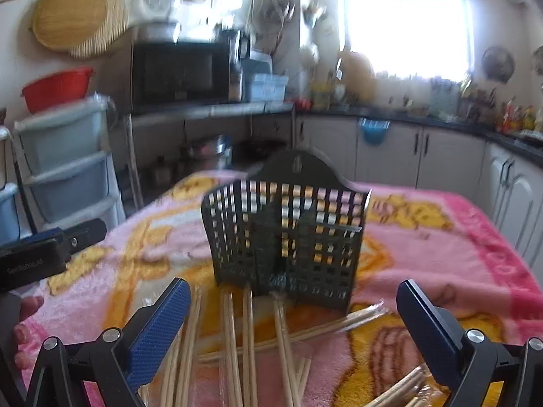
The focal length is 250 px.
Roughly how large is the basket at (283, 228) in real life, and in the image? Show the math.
Physical size ≈ 17.1 cm
Edge pixels: (268, 292), (295, 150)
Size in pixels = √((295 − 268)² + (292 − 150)²) = 145 px
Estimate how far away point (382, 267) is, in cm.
34.0
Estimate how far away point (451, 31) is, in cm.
139.0
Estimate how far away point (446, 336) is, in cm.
6.6
